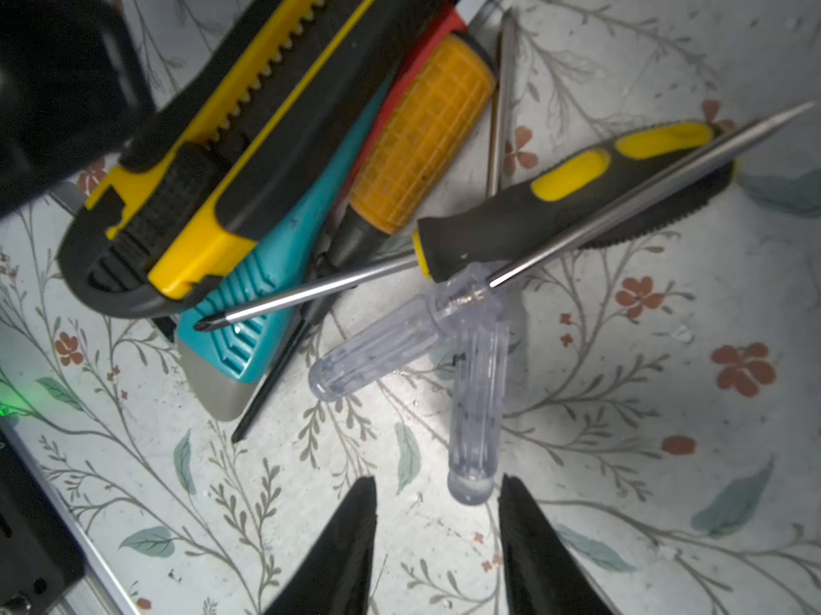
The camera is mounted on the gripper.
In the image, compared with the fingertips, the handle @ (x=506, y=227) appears higher.
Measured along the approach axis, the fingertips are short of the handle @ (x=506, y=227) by 3 cm.
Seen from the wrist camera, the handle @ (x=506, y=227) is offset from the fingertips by 2 cm right.
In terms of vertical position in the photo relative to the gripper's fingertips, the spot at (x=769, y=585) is further down.
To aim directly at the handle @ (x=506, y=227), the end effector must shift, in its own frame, up.
